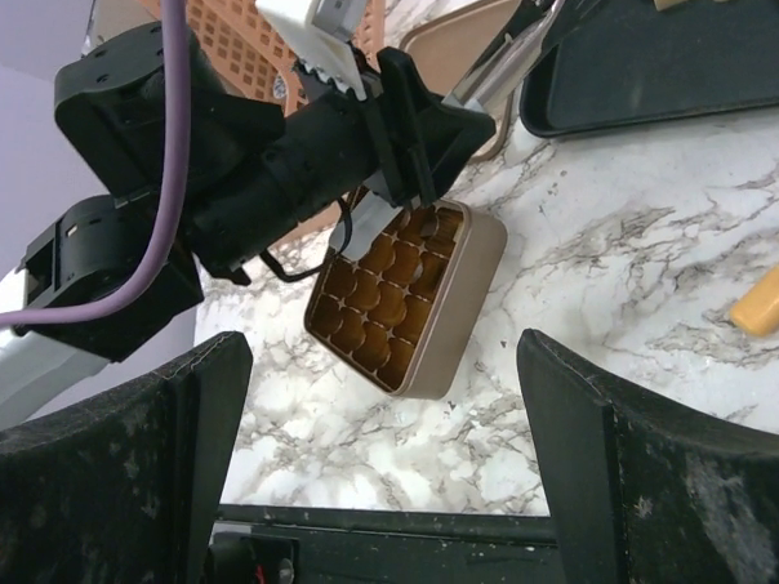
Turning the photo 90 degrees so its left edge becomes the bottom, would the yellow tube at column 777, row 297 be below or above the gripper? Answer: Above
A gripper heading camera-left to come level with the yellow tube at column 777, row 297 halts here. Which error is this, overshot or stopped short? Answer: Overshot
